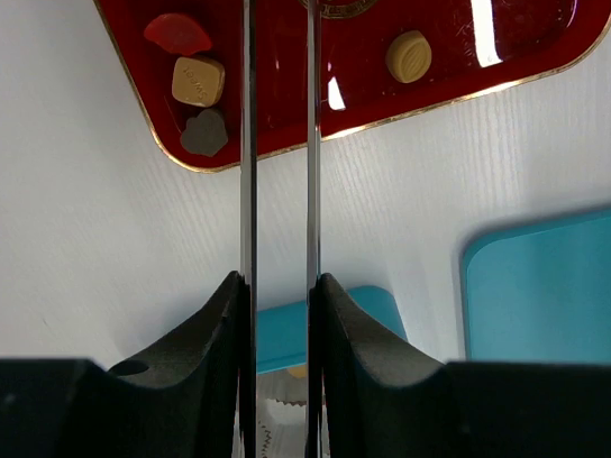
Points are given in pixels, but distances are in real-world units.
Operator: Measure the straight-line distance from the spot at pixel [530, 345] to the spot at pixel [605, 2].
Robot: 9.0 in
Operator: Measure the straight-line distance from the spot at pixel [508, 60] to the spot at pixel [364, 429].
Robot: 9.3 in
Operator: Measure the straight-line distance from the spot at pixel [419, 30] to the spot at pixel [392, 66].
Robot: 0.9 in
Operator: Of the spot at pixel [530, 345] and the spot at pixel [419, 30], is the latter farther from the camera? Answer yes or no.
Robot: No
